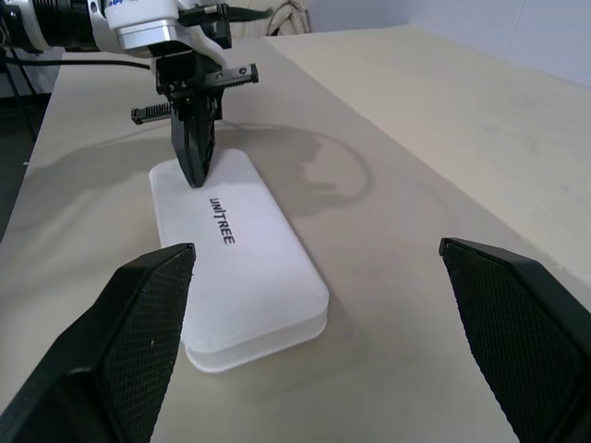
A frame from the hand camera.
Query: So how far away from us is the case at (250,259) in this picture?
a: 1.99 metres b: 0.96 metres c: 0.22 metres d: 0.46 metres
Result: c
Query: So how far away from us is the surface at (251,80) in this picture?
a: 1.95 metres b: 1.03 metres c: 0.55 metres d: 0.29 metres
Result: d
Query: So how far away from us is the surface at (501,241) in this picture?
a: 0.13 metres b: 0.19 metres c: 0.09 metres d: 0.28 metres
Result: d
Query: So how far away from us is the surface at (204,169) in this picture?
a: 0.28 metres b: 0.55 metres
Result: a
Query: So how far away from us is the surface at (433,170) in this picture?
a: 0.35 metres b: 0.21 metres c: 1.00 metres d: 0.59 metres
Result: a
